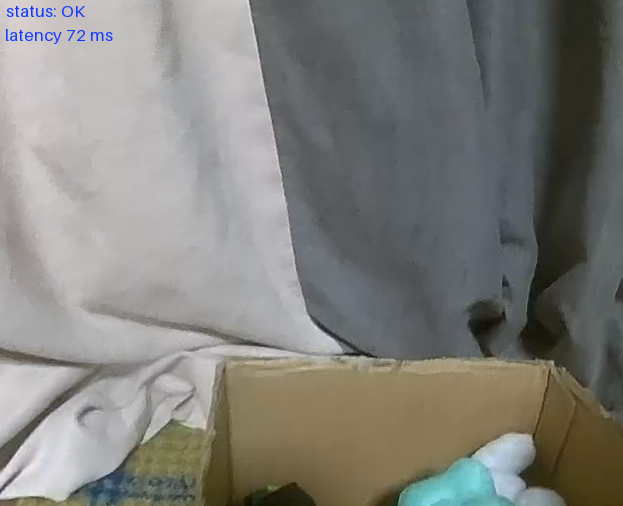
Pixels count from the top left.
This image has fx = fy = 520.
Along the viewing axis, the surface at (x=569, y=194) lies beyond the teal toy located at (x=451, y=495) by 180 mm.
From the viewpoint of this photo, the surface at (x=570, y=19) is 412 mm away.
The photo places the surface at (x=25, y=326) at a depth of 354 mm.
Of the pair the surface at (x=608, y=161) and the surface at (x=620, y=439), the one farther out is the surface at (x=608, y=161).
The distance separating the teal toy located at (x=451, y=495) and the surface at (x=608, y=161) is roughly 291 mm.
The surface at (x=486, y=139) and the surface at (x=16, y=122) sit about 369 mm from each other.
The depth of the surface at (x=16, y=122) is 360 mm.
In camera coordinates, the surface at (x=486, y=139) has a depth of 403 mm.
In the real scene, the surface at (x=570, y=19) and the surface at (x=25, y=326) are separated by 545 mm, point to point.
